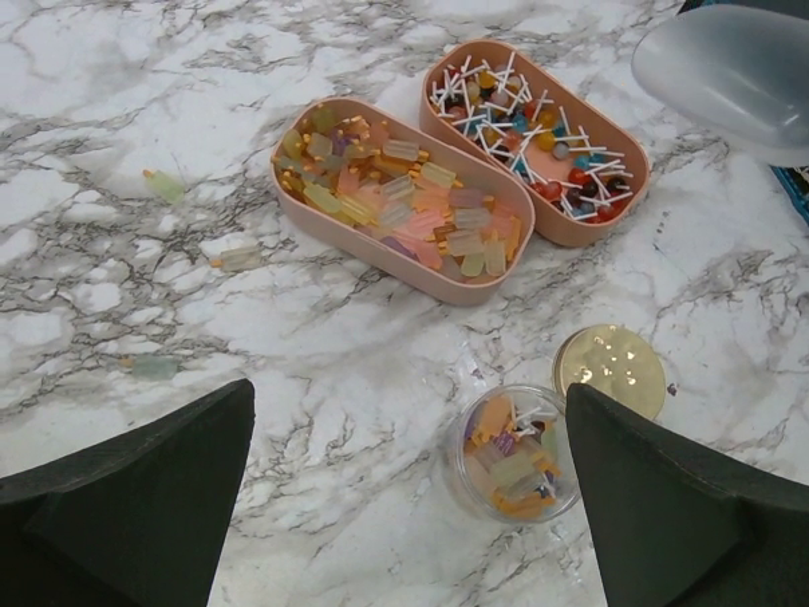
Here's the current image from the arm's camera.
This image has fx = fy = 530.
Measured left/right from the fingertips, the gold lid sits 0.136m right.
Aligning the TCP with the translucent scoop requires a shift to the right.
The gold lid lies ahead of the gripper tips, along the gripper axis, by 0.154m.
